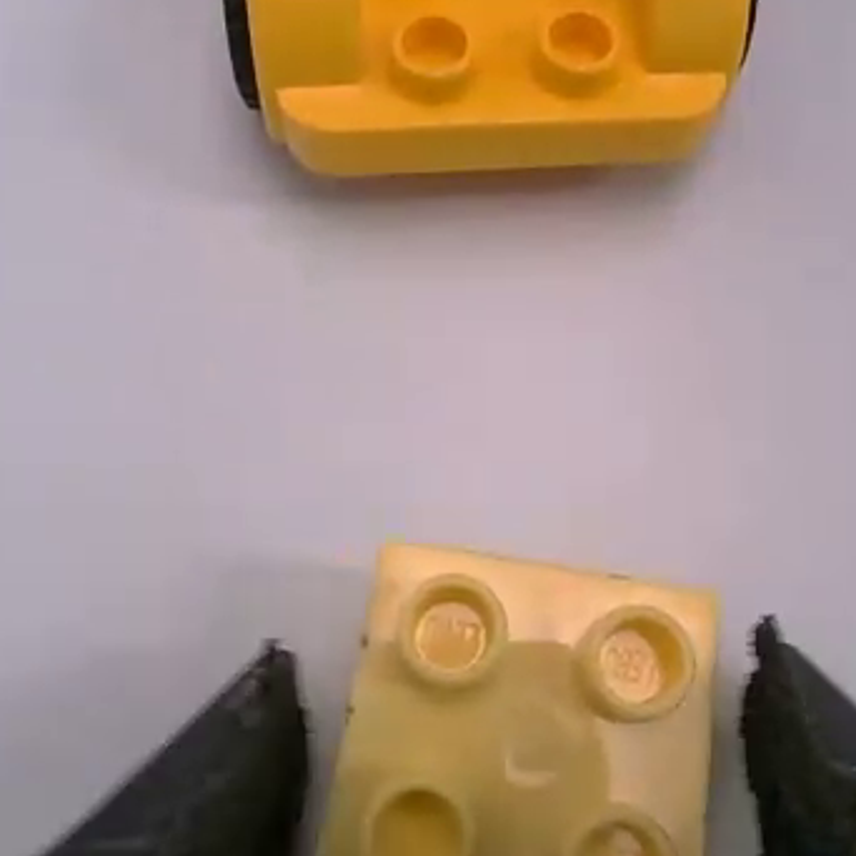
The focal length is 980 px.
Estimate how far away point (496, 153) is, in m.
0.11
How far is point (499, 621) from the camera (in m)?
0.09
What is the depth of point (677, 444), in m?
0.12
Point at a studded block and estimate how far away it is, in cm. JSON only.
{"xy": [536, 769], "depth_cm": 8.2}
